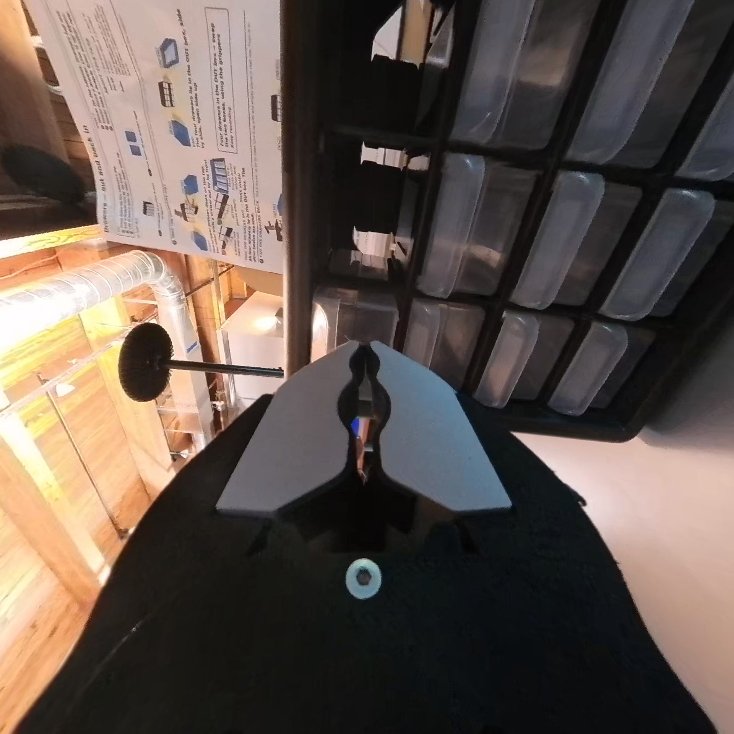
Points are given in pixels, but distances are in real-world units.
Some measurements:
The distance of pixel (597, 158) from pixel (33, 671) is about 5.02 metres.
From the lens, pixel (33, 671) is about 2.81 metres away.
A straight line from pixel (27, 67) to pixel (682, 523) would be 3.67 metres long.
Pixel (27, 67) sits 2.03 metres from the camera.
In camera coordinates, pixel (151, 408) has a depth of 3.55 metres.
